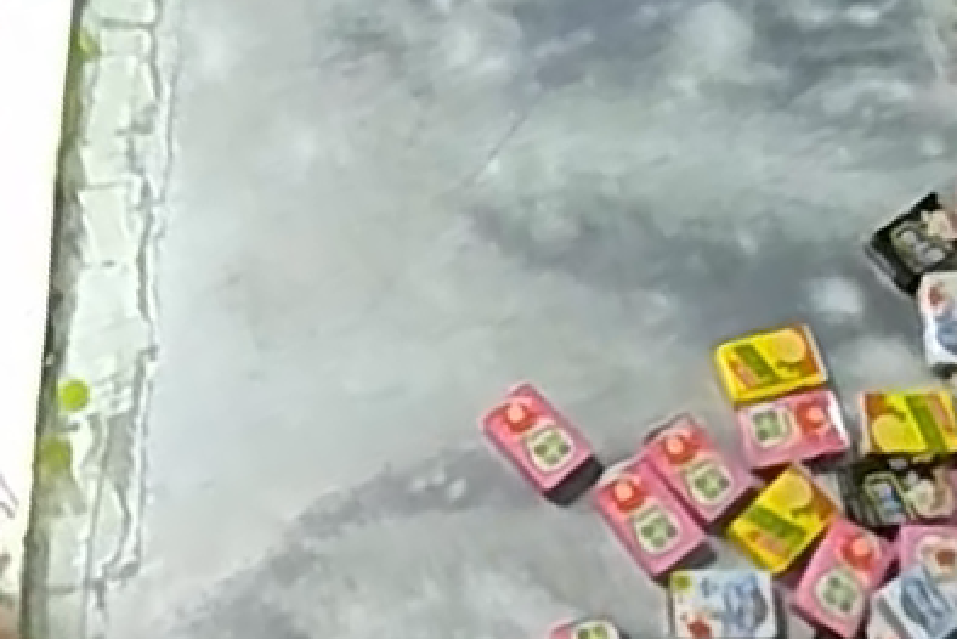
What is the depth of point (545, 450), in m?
0.403
